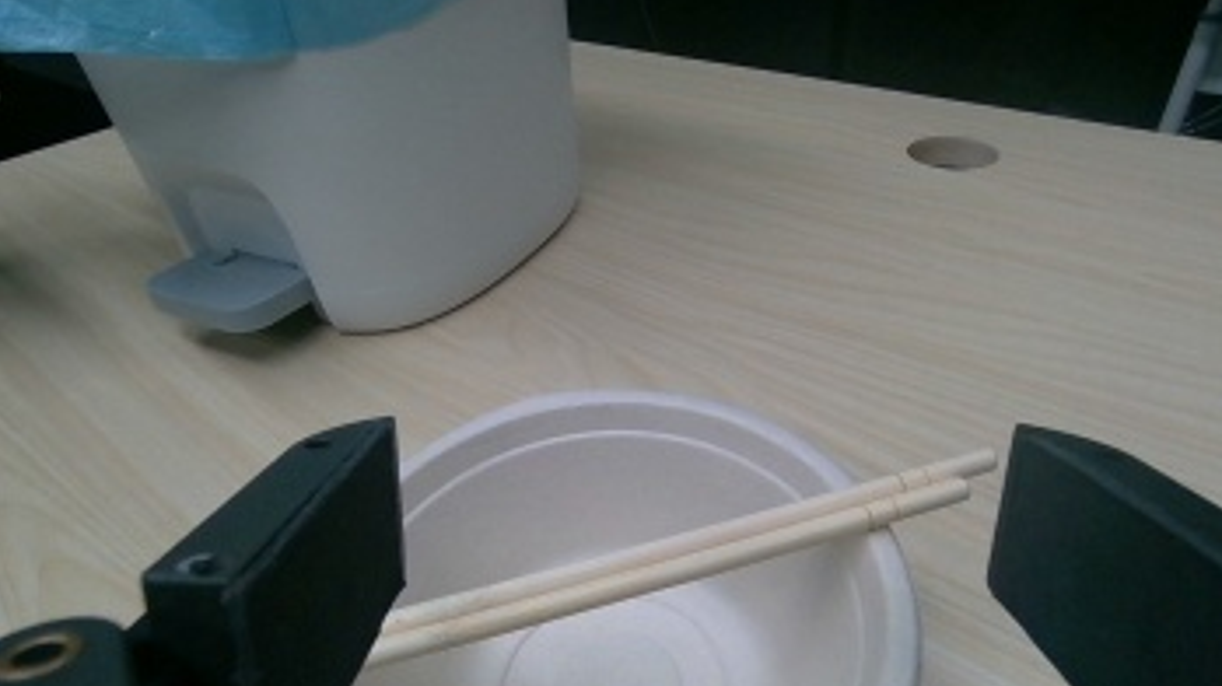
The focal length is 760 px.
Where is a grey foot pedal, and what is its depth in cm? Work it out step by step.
Position in the image: (232, 288)
Endpoints: (152, 292), (313, 292)
Span in pixels = 313 - 152 = 161 px
True span: about 6.7 cm
Depth = focal length * true span / span in pixels = 760 * 6.7 / 161 = 31.6 cm
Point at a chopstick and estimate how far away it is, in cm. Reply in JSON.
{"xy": [446, 621], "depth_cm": 15.2}
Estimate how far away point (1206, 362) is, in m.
0.271
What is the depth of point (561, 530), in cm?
21.9
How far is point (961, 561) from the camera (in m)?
0.213
